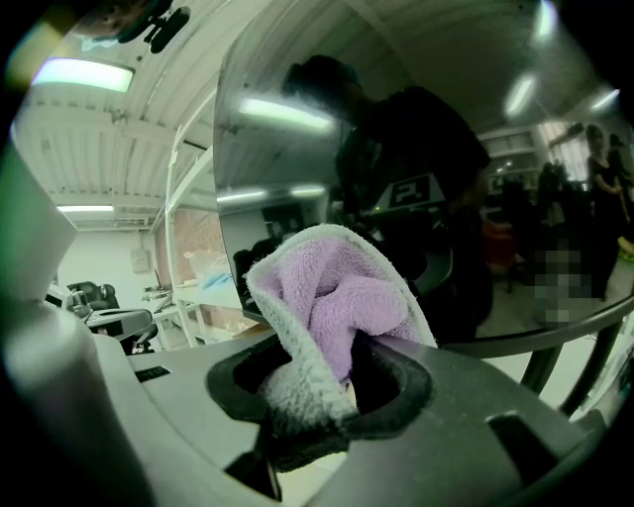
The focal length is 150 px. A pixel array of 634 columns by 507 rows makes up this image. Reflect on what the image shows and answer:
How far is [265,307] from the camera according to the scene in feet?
0.259

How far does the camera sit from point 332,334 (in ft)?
0.243

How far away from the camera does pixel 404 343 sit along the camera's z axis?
0.227 ft

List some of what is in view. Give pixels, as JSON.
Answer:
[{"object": "screen", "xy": [395, 169]}]

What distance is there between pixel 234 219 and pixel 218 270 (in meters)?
0.278

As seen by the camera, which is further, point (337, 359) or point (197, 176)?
point (197, 176)

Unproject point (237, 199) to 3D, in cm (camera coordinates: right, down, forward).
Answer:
(-10.5, -6.9, 17.0)

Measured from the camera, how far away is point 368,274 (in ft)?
0.299

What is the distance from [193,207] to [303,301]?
0.931 metres

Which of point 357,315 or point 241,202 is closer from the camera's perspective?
point 357,315

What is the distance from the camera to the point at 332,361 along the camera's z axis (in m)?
0.073

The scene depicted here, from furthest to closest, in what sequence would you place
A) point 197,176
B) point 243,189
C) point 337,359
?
1. point 197,176
2. point 243,189
3. point 337,359

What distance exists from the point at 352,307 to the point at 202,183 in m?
0.704

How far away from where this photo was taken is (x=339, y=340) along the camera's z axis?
2.94 inches

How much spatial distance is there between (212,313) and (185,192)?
73.63 inches

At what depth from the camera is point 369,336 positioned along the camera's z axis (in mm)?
82

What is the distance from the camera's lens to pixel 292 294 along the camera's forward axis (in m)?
0.079

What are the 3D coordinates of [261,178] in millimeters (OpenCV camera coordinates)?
(-61, -79, 141)
